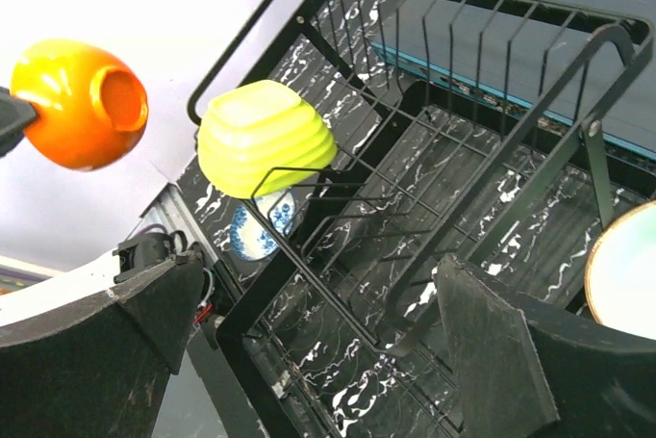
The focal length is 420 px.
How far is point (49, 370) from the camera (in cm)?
6.9
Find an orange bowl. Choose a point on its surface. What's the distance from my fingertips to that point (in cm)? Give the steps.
Where the fingertips would meet: pixel (316, 260), depth ≈ 14.9 cm
Orange bowl: pixel (81, 87), depth ≈ 32.6 cm
Ahead = object depth − fingertip depth = 32.6 − 14.9 = 17.7 cm
Right of the fingertips ≈ -19.5 cm
Down from the fingertips ≈ -11.6 cm
Total distance = √(ahead² + right² + down²) = √(17.7² + (-19.5)² + (-11.6)²) = 28.8 cm
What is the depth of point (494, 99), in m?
0.473
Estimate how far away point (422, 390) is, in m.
0.424
